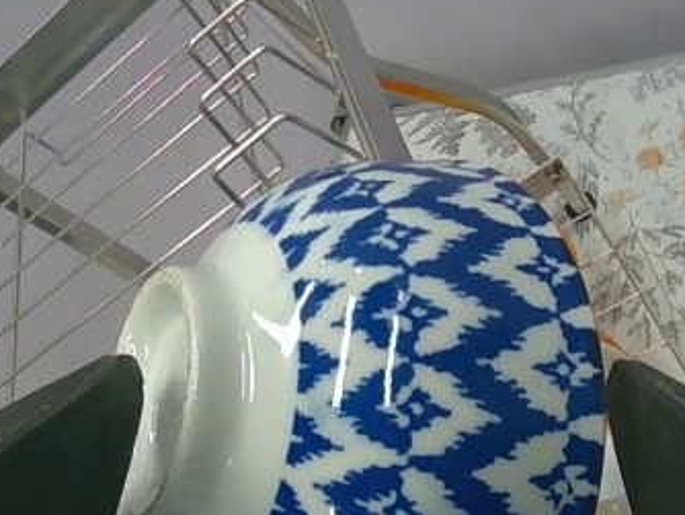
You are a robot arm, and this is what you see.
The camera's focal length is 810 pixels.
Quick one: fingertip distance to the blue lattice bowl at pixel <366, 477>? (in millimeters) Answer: 32mm.
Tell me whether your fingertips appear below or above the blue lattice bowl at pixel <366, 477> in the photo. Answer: Above.
